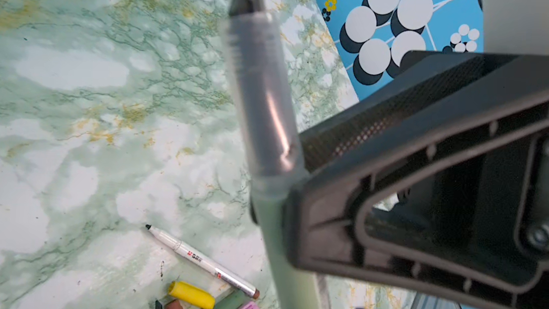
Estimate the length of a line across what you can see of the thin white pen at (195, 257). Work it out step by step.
Real span ≈ 13.1 cm
Opposite edges: (145, 226), (258, 297)
Span in the image = √((258 − 145)² + (297 − 226)²) = 133 px
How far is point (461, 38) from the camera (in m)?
0.71
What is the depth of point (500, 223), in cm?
8.9
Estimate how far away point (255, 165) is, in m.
0.06
